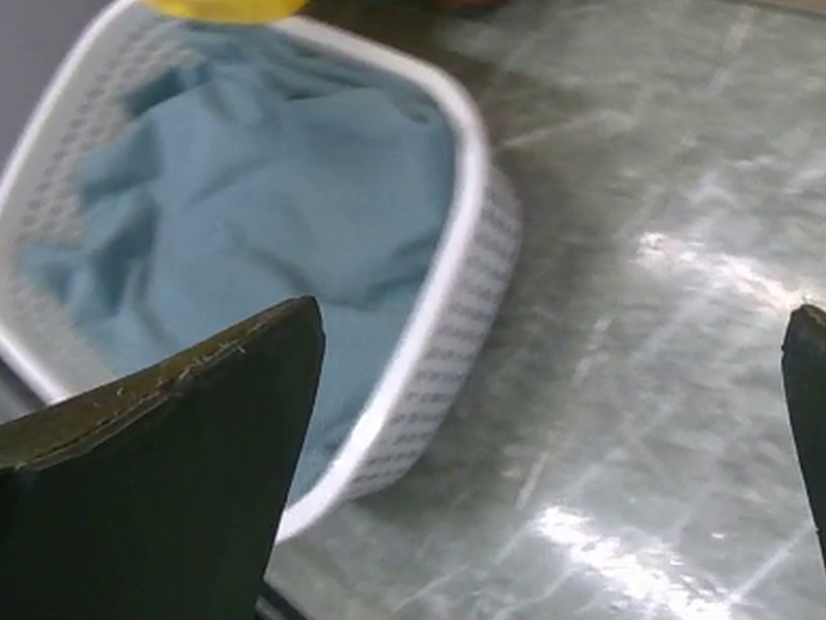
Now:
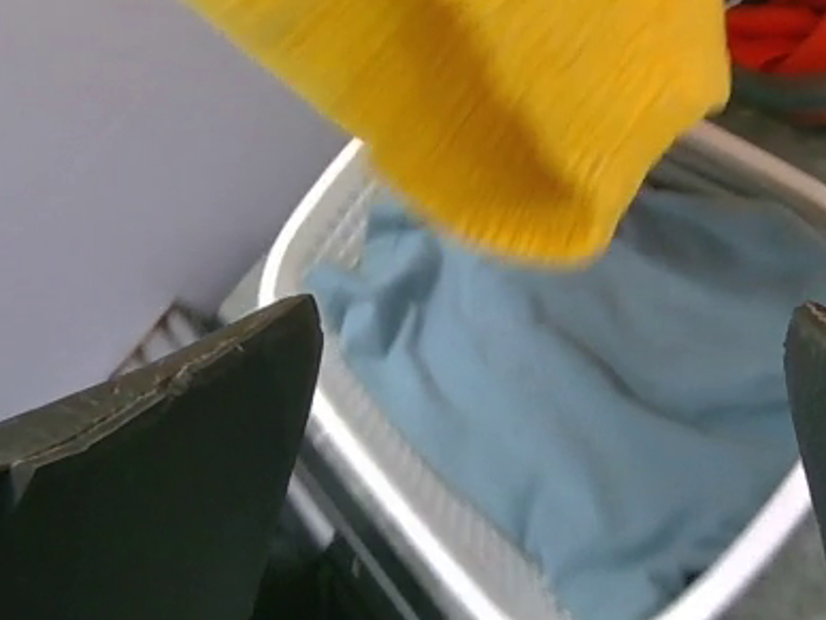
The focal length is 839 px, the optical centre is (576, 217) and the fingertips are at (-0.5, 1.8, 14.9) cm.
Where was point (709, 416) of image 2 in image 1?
[377, 295]
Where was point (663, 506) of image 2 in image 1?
[352, 383]
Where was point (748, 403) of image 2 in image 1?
[403, 276]
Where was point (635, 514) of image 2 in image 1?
[330, 396]
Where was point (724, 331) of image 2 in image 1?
[372, 215]
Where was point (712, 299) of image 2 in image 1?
[358, 190]
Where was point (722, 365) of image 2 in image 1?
[374, 246]
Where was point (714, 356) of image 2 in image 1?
[368, 241]
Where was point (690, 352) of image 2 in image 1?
[353, 242]
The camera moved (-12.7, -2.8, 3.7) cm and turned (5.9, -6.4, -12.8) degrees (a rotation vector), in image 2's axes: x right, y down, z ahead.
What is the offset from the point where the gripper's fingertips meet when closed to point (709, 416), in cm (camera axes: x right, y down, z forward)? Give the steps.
Match in image 1: (377, 295)
Lens distortion: small
With the camera's turn undone = (377, 295) rotated by (-5.9, 6.4, 12.8) degrees = (450, 344)
Disparity in x = 450 - 709 = -259 px
Pixels from centre = 450 - 576 = -126 px
Depth = (focal length * move right - pixels from centre * move ahead) / disparity = (839 * (-12.7) - (-126) * 3.7) / (-259) = (-10655.3 - (-466.2)) / (-259) = -10189.1 / (-259) = 39.3 cm
Right of the camera = (x - centre x) * depth / focal length = (709 - 576) * 39.3 / 839 = 6.2 cm
Down from the camera = (y - centre y) * depth / focal length = (416 - 217) * 39.3 / 839 = 9.3 cm
From the fingertips = (right, down, depth) - fingertips = (6.2, 9.3, 39.3) - (-0.5, 1.8, 14.9) = (6.7, 7.5, 24.4) cm
Between the fingers? no
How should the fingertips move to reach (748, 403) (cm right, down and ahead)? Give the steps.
Match in image 1: (403, 276)
Lens distortion: small
With the camera's turn undone = (403, 276) rotated by (-5.9, 6.4, 12.8) degrees = (479, 332)
Disparity in x = 479 - 748 = -269 px
Pixels from centre = 479 - 576 = -97 px
Depth = (focal length * move right - pixels from centre * move ahead) / disparity = (839 * (-12.7) - (-97) * 3.7) / (-269) = (-10655.3 - (-358.9)) / (-269) = -10296.4 / (-269) = 38.3 cm
Right of the camera = (x - centre x) * depth / focal length = (748 - 576) * 38.3 / 839 = 7.9 cm
Down from the camera = (y - centre y) * depth / focal length = (403 - 217) * 38.3 / 839 = 8.5 cm
From the fingertips = (right, down, depth) - fingertips = (7.9, 8.5, 38.3) - (-0.5, 1.8, 14.9) = (8.4, 6.7, 23.4) cm
Between the fingers? no
